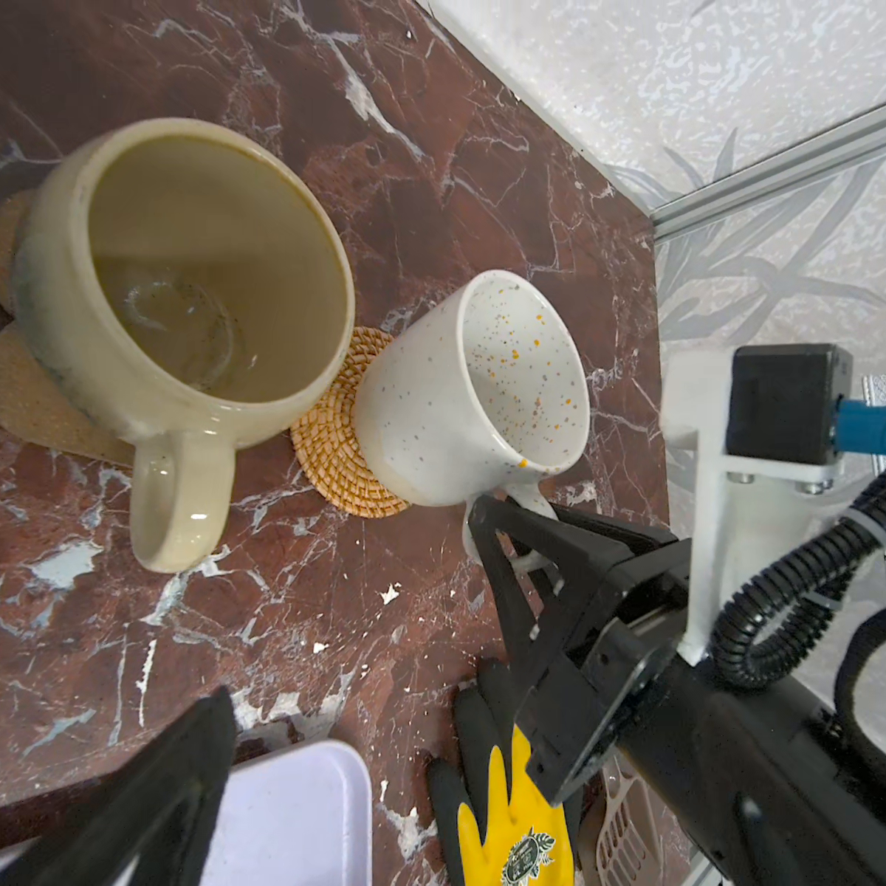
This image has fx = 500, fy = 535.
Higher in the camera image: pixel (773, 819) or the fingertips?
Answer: The fingertips
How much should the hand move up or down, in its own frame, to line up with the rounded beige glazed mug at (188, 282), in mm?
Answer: Up by 46 mm
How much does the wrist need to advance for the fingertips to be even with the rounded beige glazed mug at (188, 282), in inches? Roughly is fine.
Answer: About 7 in
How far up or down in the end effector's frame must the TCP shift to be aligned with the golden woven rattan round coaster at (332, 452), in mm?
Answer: Down by 41 mm
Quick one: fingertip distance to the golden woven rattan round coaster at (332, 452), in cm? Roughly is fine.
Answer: About 20 cm
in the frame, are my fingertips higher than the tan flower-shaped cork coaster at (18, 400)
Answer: No
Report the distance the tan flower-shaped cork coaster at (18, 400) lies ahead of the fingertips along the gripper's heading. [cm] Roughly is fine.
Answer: About 11 cm
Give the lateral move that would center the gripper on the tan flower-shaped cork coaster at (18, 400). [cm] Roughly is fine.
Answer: Left by 16 cm
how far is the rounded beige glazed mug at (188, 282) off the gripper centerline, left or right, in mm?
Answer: Left by 125 mm
